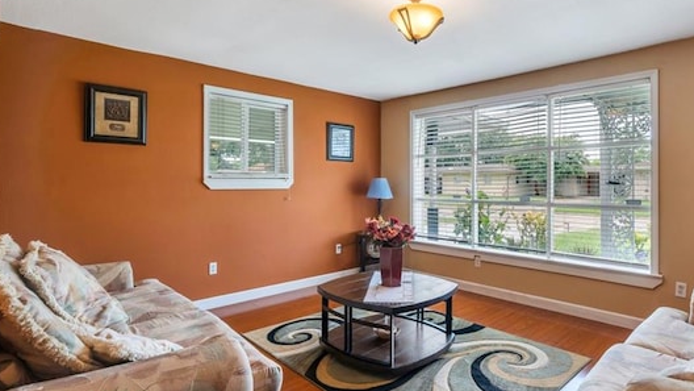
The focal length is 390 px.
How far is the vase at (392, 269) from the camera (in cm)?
287.7
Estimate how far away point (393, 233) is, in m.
2.857
